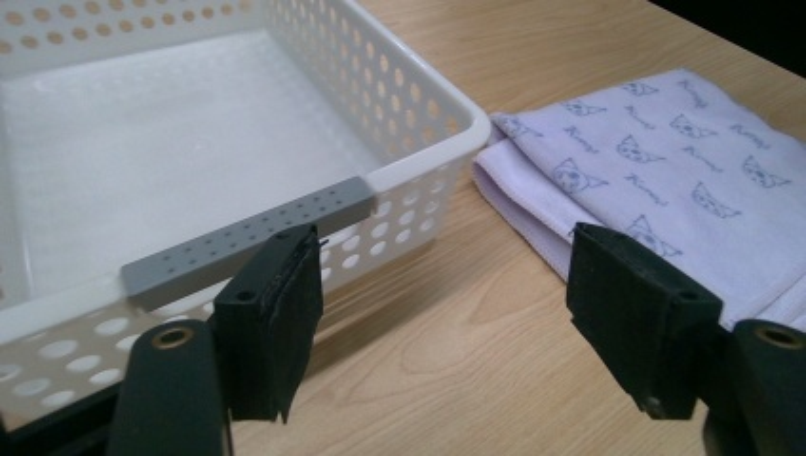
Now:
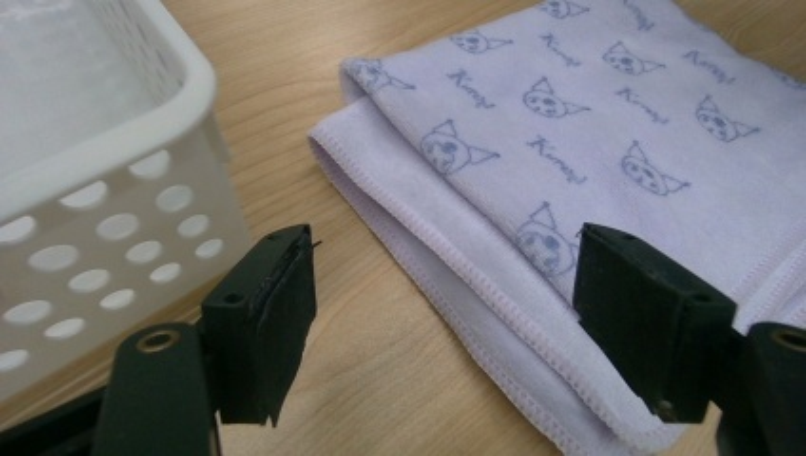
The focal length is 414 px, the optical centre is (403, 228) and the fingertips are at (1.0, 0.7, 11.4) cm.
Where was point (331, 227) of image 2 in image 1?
[484, 224]
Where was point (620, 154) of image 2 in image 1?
[691, 189]
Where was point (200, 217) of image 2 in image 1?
[436, 201]
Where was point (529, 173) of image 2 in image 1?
[629, 196]
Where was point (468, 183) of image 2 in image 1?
[589, 198]
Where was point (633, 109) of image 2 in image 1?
[697, 161]
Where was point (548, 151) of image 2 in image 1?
[639, 183]
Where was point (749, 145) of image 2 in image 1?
[783, 191]
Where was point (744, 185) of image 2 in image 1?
[780, 217]
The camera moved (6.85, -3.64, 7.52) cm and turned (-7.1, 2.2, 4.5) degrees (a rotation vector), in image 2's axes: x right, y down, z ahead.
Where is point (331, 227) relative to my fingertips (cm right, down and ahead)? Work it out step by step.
Same point in image 1: (484, 224)
Lens distortion: small
Without the rotation = (484, 224) rotated by (7.1, -2.2, -4.5) degrees = (466, 167)
Parallax in x = 466 - 331 = 135 px
Pixels from centre = 466 - 403 = 63 px
Depth = (focal length * move right - pixels from centre * move ahead) / parallax = (414 * 6.85 - 63 * 7.52) / 135 = (2835.9 - 473.76) / 135 = 2362.14 / 135 = 17.5 cm
Right of the camera = (x - centre x) * depth / focal length = (331 - 403) * 17.5 / 414 = -3.0 cm
Down from the camera = (y - centre y) * depth / focal length = (227 - 228) * 17.5 / 414 = 0.0 cm
From the fingertips = (right, down, depth) - fingertips = (-3.0, 0.0, 17.5) - (1.0, 0.7, 11.4) = (-4.0, -0.7, 6.1) cm
Between the fingers? no
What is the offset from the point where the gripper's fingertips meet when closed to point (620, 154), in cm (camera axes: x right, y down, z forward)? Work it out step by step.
Same point in image 1: (691, 189)
Lens distortion: small
Without the rotation = (691, 189) rotated by (7.1, -2.2, -4.5) degrees = (668, 116)
Parallax in x = 668 - 620 = 48 px
Pixels from centre = 668 - 403 = 265 px
Depth = (focal length * move right - pixels from centre * move ahead) / parallax = (414 * 6.85 - 265 * 7.52) / 48 = (2835.9 - 1992.8) / 48 = 843.1 / 48 = 17.6 cm
Right of the camera = (x - centre x) * depth / focal length = (620 - 403) * 17.6 / 414 = 9.2 cm
Down from the camera = (y - centre y) * depth / focal length = (154 - 228) * 17.6 / 414 = -3.1 cm
From the fingertips = (right, down, depth) - fingertips = (9.2, -3.1, 17.6) - (1.0, 0.7, 11.4) = (8.2, -3.8, 6.2) cm
Between the fingers? no
